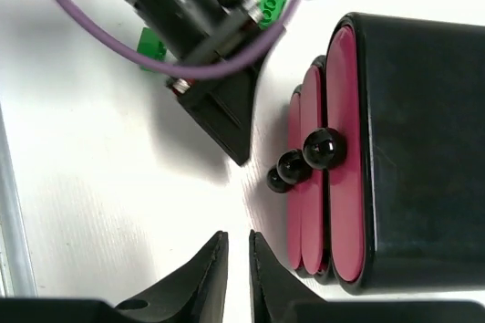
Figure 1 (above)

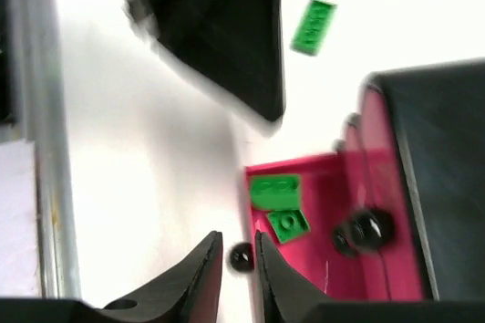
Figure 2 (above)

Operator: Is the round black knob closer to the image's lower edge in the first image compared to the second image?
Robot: no
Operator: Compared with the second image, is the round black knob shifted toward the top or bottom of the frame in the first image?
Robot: top
